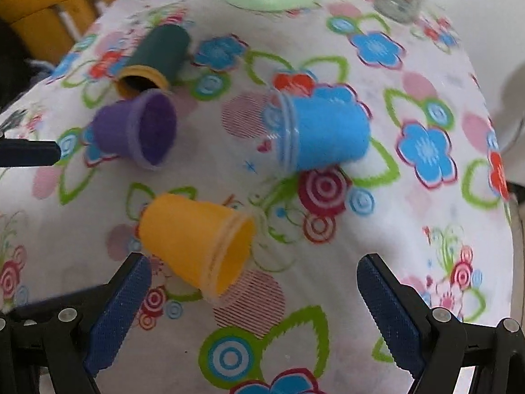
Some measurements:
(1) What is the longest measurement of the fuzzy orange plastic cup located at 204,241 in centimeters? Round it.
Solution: 9 cm
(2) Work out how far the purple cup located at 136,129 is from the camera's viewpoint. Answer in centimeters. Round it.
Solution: 23 cm
